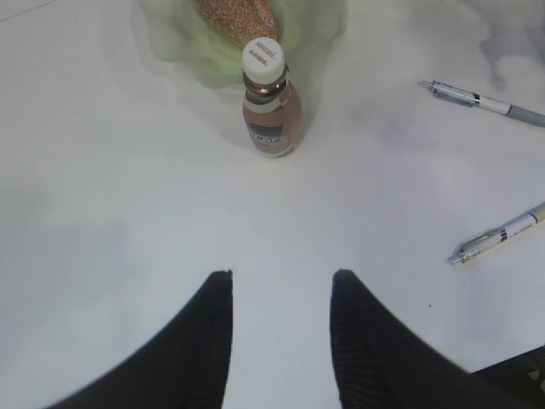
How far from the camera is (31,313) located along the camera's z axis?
44.8cm

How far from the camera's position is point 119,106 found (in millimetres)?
498

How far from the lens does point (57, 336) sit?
44.0 centimetres

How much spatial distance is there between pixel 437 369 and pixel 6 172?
21.24 inches

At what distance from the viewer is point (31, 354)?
1.439ft

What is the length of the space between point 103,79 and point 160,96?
0.08 metres

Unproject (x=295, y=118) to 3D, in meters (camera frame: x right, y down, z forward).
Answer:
(0.020, -0.068, 0.389)

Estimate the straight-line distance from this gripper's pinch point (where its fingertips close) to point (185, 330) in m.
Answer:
0.04

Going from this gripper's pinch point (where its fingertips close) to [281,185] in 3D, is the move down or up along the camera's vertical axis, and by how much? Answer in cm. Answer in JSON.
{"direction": "up", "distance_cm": 3.8}

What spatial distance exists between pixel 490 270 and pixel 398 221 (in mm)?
98

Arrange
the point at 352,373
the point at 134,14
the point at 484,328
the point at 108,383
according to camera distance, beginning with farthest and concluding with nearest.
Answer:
the point at 134,14
the point at 484,328
the point at 352,373
the point at 108,383

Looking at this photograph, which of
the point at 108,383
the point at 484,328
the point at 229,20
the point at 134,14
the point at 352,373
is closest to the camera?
the point at 108,383

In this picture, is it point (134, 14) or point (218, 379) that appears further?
point (134, 14)

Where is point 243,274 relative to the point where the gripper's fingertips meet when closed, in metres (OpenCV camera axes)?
(-0.034, 0.056, 0.317)

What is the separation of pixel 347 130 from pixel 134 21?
0.978 ft

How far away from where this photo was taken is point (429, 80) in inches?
18.55

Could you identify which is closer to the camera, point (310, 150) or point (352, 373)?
point (352, 373)

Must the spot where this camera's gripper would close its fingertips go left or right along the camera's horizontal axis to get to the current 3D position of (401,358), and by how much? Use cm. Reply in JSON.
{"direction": "right", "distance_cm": 2.1}

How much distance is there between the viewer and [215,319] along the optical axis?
9.1 cm

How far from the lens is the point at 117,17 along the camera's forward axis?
1.732ft

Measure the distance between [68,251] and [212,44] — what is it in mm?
288

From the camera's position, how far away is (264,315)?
0.42 metres

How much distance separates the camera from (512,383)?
0.40 metres

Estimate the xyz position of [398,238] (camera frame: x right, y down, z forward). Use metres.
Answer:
(0.129, 0.048, 0.432)

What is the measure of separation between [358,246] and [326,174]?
0.09 meters

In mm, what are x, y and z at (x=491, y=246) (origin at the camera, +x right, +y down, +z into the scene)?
(216, 55, 418)

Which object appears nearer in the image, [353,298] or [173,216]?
[353,298]
